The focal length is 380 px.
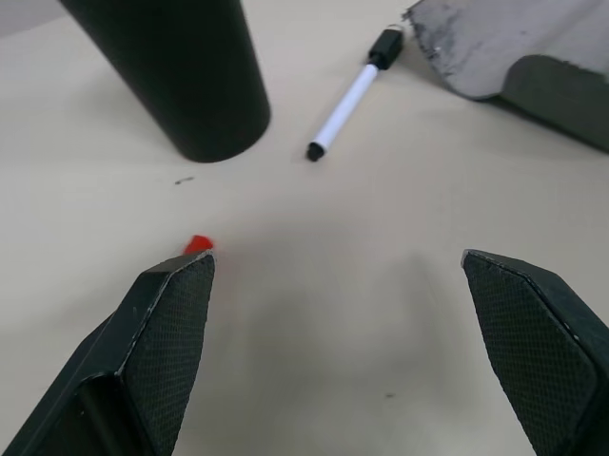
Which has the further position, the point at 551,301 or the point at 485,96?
the point at 485,96

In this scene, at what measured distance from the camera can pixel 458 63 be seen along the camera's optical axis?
198 millimetres

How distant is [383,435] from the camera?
0.101 metres

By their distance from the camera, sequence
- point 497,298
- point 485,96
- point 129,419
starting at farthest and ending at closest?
point 485,96 > point 497,298 > point 129,419

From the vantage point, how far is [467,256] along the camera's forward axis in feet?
0.331

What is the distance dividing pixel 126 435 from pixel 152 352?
0.013 meters

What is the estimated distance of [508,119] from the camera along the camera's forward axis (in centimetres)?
17.7

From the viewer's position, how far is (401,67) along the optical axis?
0.701 feet

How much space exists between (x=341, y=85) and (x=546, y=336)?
18.5 cm

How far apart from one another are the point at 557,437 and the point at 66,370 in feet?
0.271

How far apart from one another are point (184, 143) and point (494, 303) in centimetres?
17.0

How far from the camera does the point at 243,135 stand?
20.4 cm

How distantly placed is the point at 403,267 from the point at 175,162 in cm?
14.3

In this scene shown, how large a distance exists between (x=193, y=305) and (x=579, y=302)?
7.8cm

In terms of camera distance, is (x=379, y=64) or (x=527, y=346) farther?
(x=379, y=64)

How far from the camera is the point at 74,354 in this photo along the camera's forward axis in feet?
0.201

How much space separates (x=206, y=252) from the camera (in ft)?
0.331

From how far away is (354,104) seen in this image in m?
0.201

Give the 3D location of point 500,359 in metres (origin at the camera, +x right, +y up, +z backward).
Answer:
(0.044, -0.029, -0.084)

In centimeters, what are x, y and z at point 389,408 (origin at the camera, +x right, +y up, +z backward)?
(2.4, -5.0, -10.4)

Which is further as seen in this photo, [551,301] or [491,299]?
[491,299]

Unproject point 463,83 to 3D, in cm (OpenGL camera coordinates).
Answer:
(8.2, 7.6, -19.3)

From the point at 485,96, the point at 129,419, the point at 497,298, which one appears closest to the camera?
the point at 129,419
